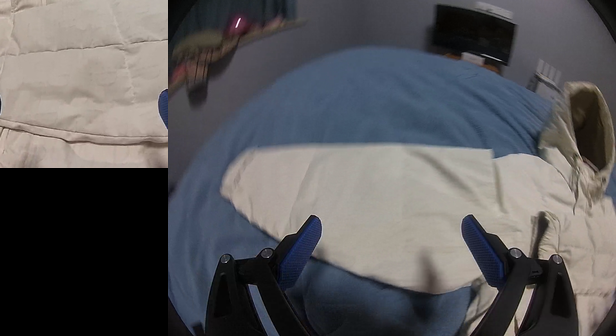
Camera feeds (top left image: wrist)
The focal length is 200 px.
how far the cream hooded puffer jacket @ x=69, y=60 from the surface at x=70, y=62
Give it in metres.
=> 0.003 metres.
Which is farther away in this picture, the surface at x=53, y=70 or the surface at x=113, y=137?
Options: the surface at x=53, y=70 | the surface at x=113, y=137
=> the surface at x=53, y=70
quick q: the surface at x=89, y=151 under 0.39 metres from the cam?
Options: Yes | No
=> Yes
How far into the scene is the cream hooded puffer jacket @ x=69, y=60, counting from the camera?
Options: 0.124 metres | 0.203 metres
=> 0.203 metres
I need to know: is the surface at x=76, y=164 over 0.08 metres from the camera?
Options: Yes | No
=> Yes
